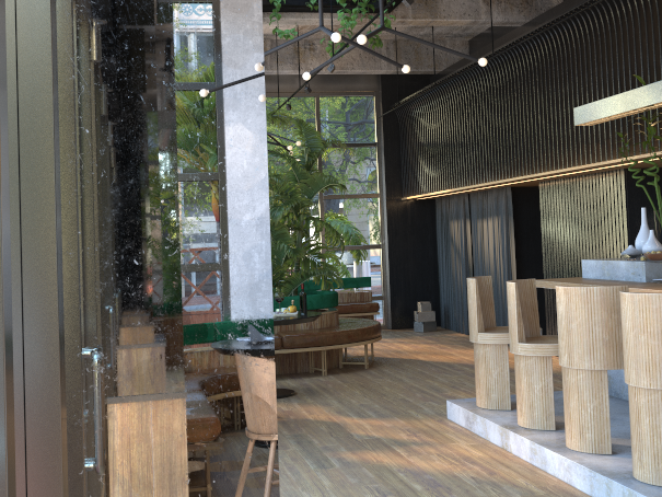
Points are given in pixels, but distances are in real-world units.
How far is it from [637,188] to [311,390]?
12.3 ft

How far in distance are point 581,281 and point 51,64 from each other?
626 cm

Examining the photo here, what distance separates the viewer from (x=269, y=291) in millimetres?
1829

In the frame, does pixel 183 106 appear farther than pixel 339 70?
No

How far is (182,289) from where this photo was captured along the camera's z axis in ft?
5.90

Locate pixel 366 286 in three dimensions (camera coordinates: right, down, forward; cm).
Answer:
(55, 58, 1526)

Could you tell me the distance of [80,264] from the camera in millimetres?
1760

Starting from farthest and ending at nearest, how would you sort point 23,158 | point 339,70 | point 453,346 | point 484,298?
point 339,70
point 453,346
point 484,298
point 23,158

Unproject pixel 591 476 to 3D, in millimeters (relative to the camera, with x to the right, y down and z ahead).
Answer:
(1417, 1235, 5335)

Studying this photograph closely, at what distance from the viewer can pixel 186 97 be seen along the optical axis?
1798 mm

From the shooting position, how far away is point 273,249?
11.2 metres

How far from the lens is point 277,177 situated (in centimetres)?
1095

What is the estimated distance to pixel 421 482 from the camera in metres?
5.84

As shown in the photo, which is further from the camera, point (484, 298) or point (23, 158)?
point (484, 298)

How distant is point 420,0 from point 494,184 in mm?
2342

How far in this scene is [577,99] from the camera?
929 cm

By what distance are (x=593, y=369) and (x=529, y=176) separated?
196 inches

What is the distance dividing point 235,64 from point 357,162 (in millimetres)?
13655

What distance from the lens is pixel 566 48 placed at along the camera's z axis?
369 inches

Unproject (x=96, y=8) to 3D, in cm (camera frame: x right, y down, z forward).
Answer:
(-43, -44, 176)

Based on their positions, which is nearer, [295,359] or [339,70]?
[295,359]

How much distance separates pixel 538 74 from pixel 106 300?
29.2 feet

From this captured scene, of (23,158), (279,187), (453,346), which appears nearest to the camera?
(23,158)
